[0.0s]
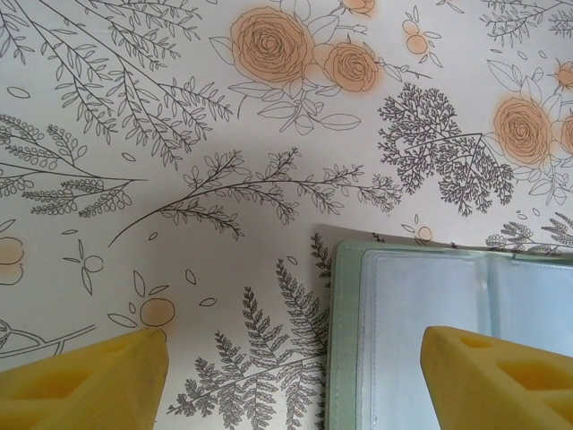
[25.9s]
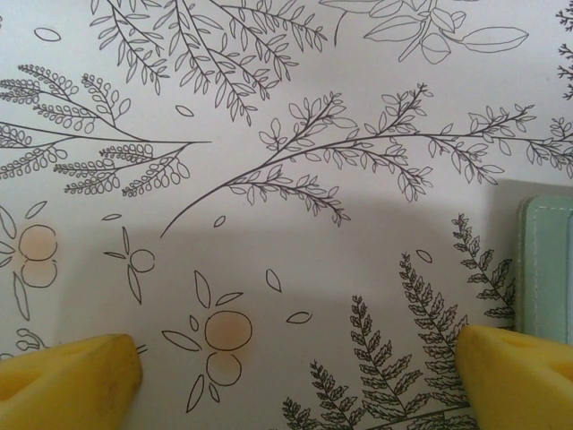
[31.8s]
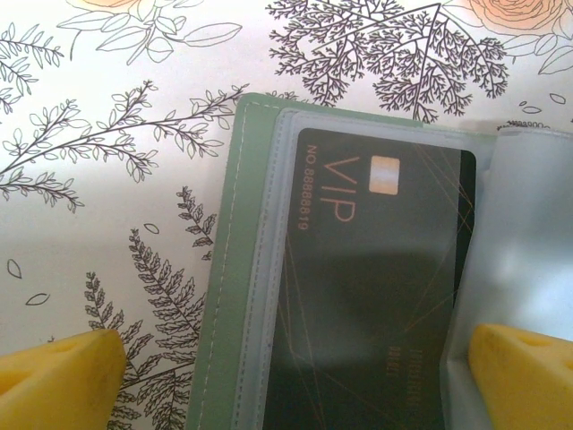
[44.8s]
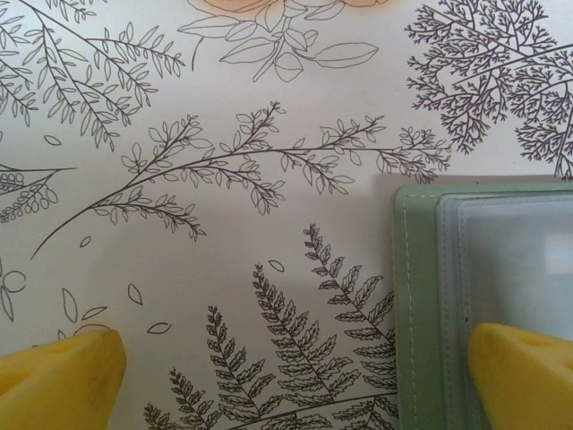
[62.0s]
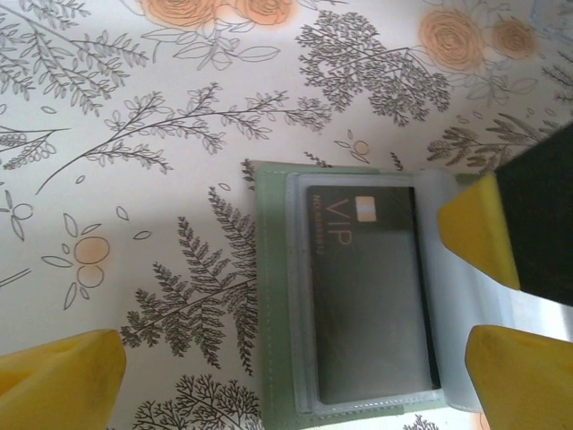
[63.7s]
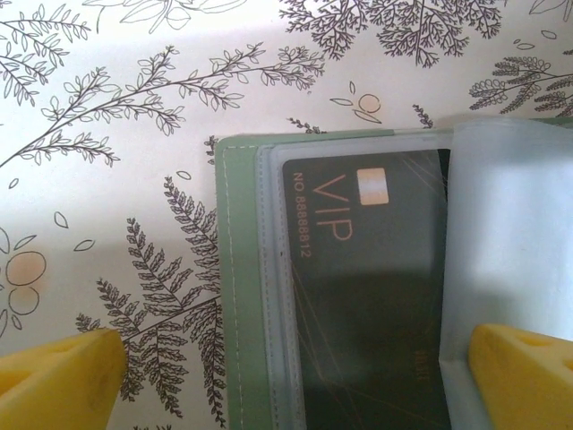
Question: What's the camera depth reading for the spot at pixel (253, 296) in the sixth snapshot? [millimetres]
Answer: 99

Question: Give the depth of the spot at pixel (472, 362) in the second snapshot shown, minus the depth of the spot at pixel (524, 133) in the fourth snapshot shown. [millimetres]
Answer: -22

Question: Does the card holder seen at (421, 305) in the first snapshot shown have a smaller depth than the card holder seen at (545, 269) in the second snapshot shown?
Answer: no

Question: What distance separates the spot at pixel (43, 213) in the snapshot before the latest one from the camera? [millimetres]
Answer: 136

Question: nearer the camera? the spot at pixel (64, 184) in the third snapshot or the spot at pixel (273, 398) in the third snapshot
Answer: spot at pixel (273, 398) in the third snapshot

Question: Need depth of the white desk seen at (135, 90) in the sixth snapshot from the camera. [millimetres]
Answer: 124

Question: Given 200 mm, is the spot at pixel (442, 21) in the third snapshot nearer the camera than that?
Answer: yes

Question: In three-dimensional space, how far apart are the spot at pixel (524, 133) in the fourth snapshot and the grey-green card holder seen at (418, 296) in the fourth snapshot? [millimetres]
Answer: 63

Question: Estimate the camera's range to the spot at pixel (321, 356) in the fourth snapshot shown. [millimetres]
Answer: 101

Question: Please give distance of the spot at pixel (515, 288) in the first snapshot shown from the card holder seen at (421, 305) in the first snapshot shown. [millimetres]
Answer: 55

